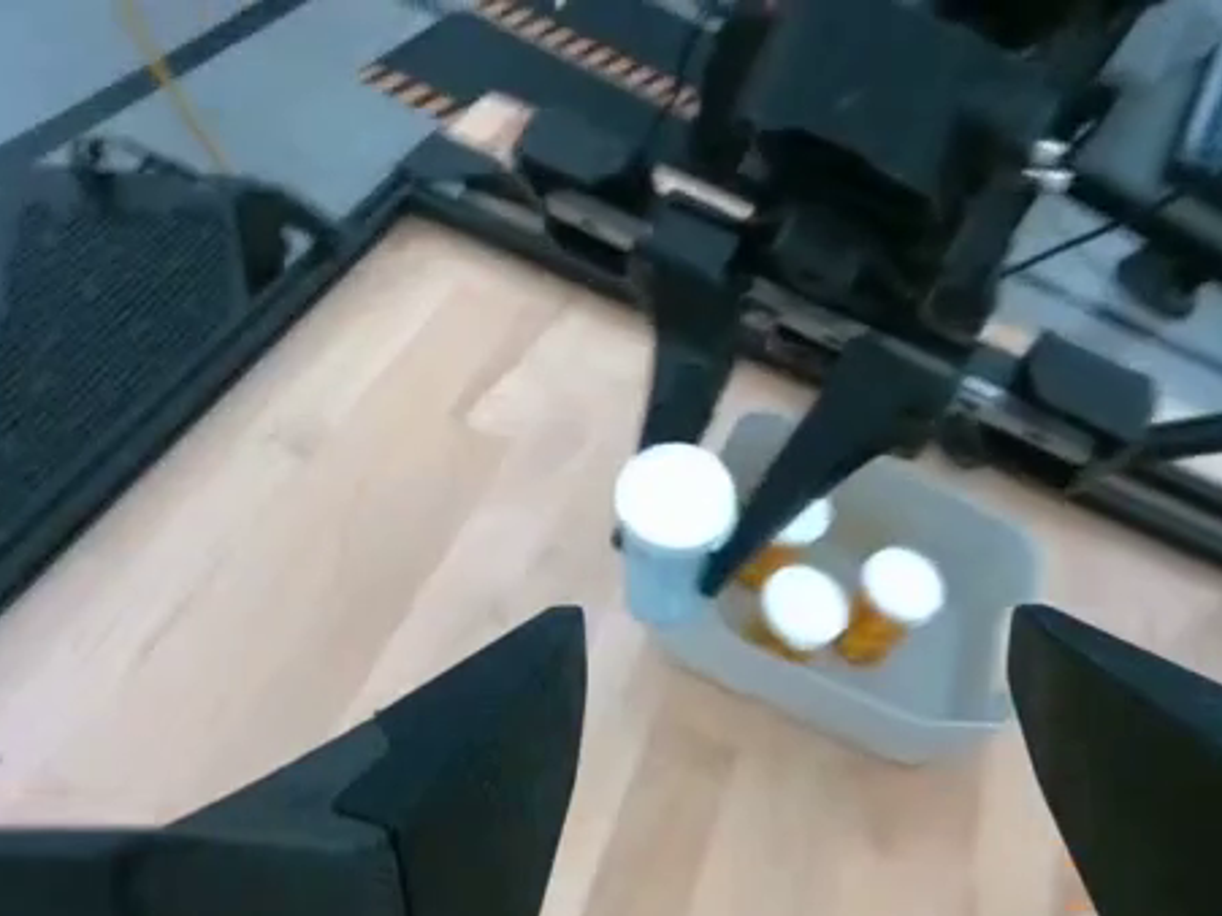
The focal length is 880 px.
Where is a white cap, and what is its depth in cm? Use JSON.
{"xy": [673, 483], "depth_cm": 19.8}
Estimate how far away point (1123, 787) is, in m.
0.082
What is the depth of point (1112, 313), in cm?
252.6
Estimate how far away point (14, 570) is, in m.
0.399
